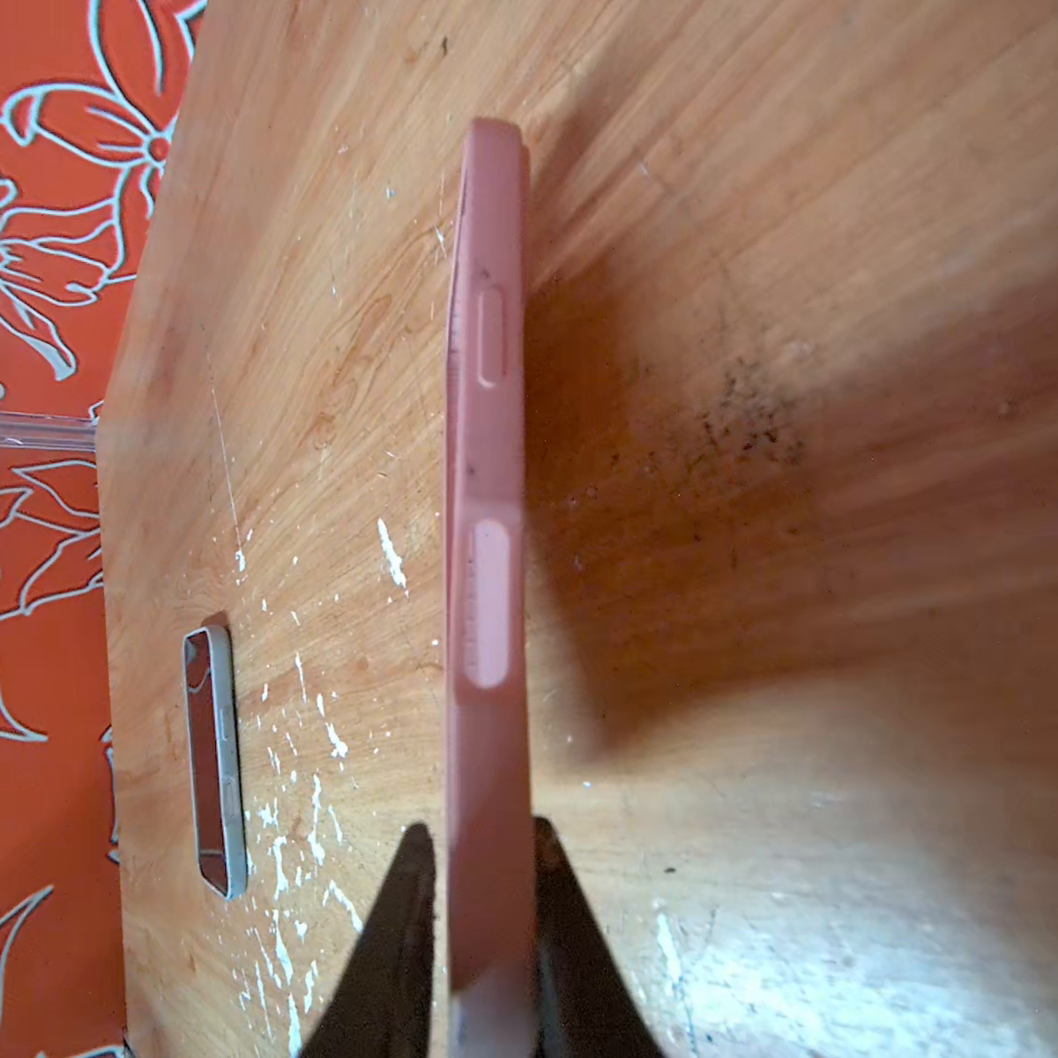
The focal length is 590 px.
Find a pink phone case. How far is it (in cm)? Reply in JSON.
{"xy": [493, 875], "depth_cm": 6.9}
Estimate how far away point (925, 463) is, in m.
0.094
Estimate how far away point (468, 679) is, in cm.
7.7
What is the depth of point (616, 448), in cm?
13.9
